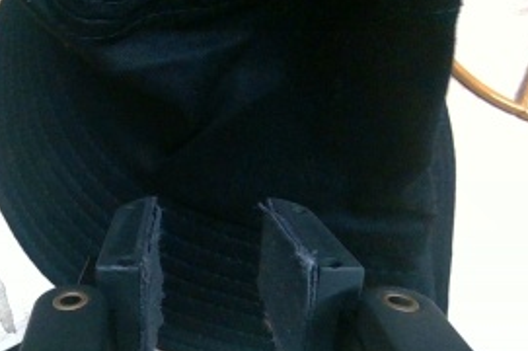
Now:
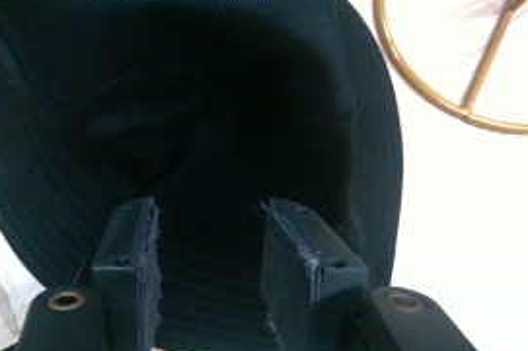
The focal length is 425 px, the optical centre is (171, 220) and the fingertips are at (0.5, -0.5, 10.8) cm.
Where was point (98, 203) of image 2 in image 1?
[113, 180]
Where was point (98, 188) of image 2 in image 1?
[114, 162]
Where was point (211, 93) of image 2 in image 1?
[260, 22]
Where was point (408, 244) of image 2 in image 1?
[461, 244]
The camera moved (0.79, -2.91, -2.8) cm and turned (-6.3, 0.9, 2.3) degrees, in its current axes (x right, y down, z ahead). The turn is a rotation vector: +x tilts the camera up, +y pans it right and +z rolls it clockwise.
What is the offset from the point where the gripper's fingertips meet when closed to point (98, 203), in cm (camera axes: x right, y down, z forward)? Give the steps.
In image 1: (113, 180)
Lens distortion: small
Corrected for the turn = (113, 180) rotated by (6.3, -0.9, -2.3) degrees = (103, 135)
Shift in y = 135 - 203 = -68 px
Pixels from centre = 135 - 220 = -85 px
Depth = (focal length * move down - pixels from centre * move ahead) / shift = (425 * (-2.91) - (-85) * (-2.8)) / (-68) = (-1236.75 - 238) / (-68) = -1474.75 / (-68) = 21.7 cm
Right of the camera = (x - centre x) * depth / focal length = (98 - 171) * 21.7 / 425 = -3.7 cm
Down from the camera = (y - centre y) * depth / focal length = (203 - 220) * 21.7 / 425 = -0.9 cm
Offset = (right, down, depth) - fingertips = (-3.7, -0.9, 21.7) - (0.5, -0.5, 10.8) = (-4.2, -0.4, 10.9) cm
Between the fingers? no
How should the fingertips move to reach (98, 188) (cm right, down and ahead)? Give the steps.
In image 1: (114, 162)
Lens distortion: small
Corrected for the turn = (114, 162) rotated by (6.3, -0.9, -2.3) degrees = (103, 116)
Shift in y = 116 - 188 = -72 px
Pixels from centre = 116 - 220 = -104 px
Depth = (focal length * move down - pixels from centre * move ahead) / shift = (425 * (-2.91) - (-104) * (-2.8)) / (-72) = (-1236.75 - 291.2) / (-72) = -1527.95 / (-72) = 21.2 cm
Right of the camera = (x - centre x) * depth / focal length = (98 - 171) * 21.2 / 425 = -3.6 cm
Down from the camera = (y - centre y) * depth / focal length = (188 - 220) * 21.2 / 425 = -1.6 cm
Offset = (right, down, depth) - fingertips = (-3.6, -1.6, 21.2) - (0.5, -0.5, 10.8) = (-4.1, -1.1, 10.4) cm
Between the fingers? no
